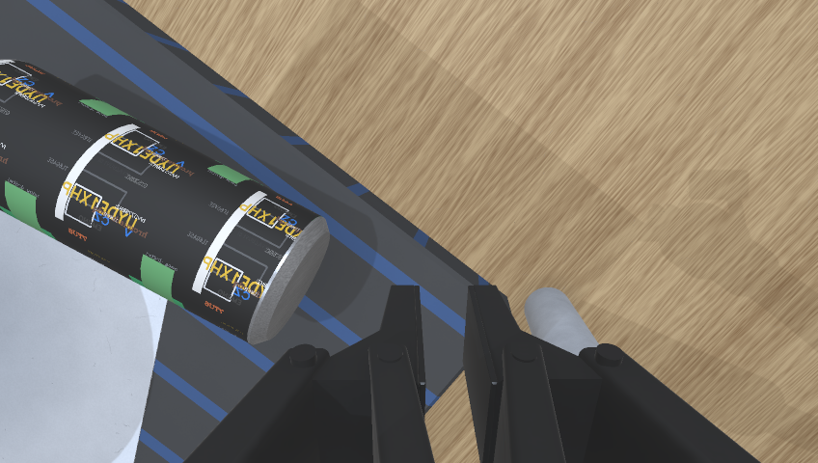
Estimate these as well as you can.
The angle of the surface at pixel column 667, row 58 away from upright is 90 degrees.
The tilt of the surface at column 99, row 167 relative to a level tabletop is 31 degrees.
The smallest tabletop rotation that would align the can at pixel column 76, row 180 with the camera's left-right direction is 27 degrees.
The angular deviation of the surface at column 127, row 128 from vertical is 17 degrees.
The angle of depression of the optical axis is 78 degrees.
